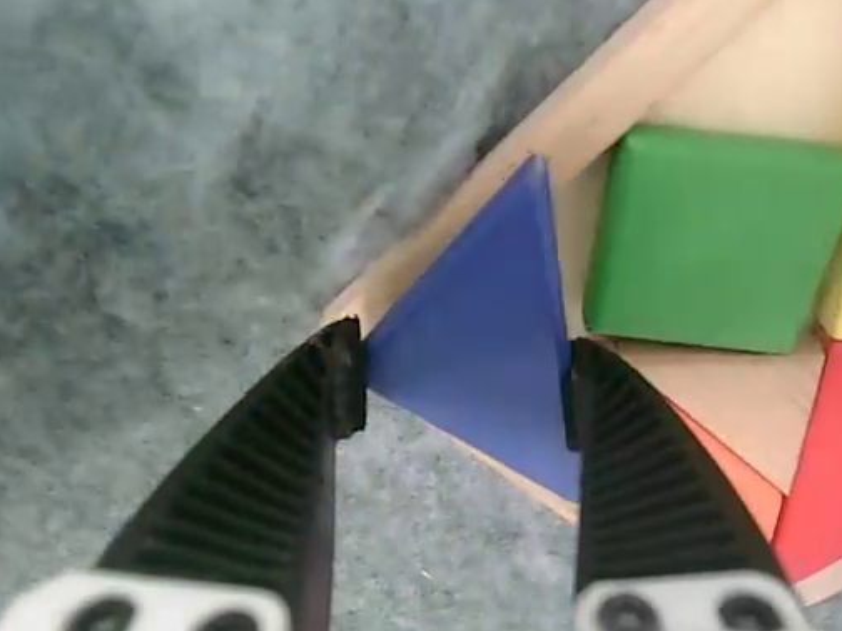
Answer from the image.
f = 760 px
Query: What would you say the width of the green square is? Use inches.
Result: 1.4
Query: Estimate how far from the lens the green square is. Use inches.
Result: 4.6
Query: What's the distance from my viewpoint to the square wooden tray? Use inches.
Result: 4.1
